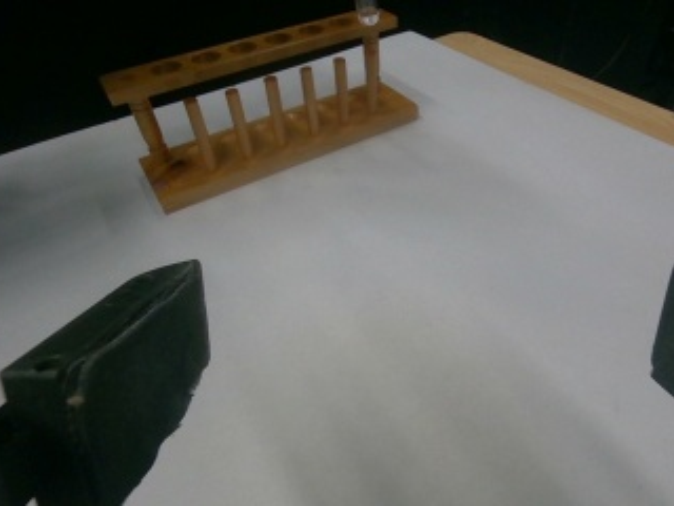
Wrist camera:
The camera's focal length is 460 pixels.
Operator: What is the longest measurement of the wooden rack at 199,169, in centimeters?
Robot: 19.9 centimetres
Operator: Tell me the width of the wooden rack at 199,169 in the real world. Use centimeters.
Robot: 10.4 centimetres
